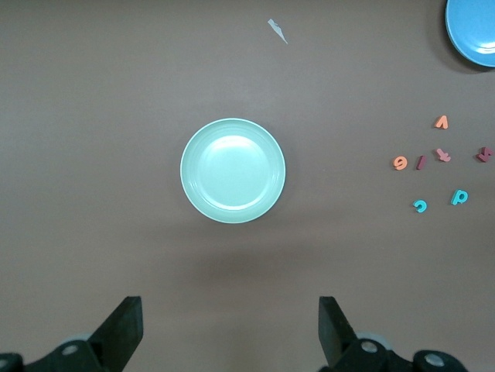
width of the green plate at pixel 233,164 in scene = 19.6 centimetres
